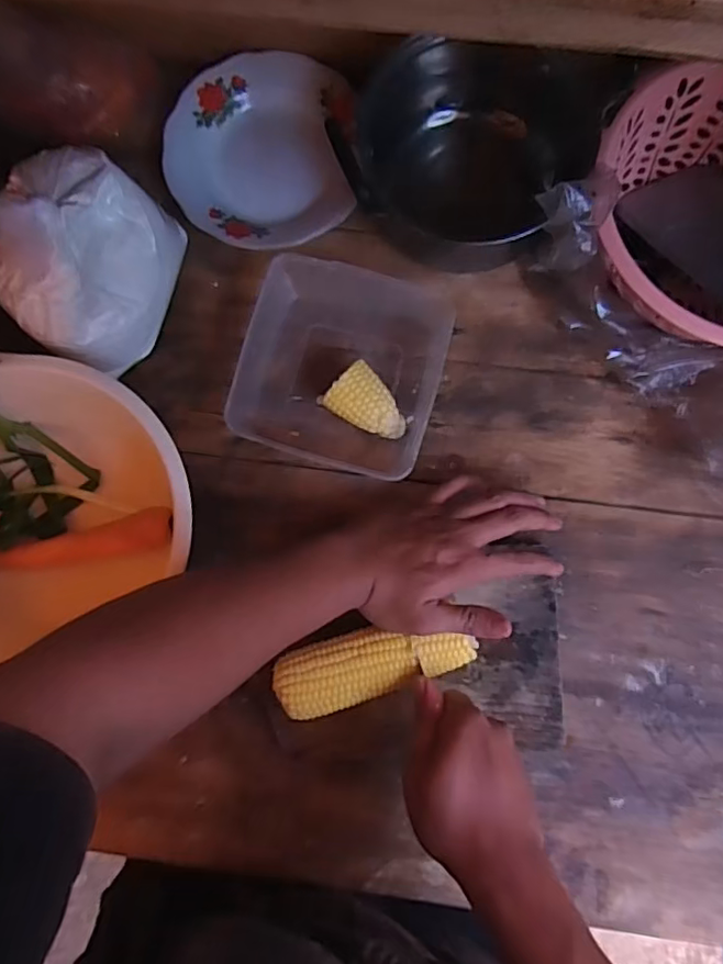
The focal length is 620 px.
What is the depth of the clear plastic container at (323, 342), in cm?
52.4
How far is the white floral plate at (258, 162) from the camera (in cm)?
55.6
